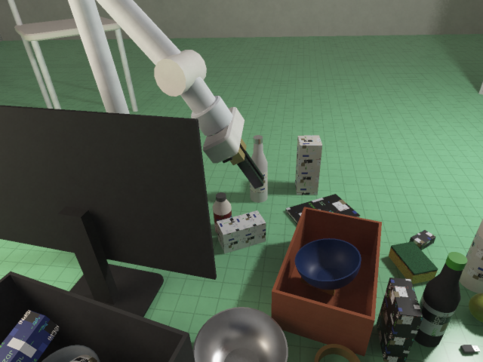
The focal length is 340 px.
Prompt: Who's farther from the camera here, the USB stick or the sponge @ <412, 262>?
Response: The sponge is the more distant one.

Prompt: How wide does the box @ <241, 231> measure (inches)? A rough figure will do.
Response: roughly 4 inches

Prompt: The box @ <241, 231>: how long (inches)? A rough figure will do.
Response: Maybe 5 inches.

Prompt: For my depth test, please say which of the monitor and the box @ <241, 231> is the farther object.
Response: Farther: the box

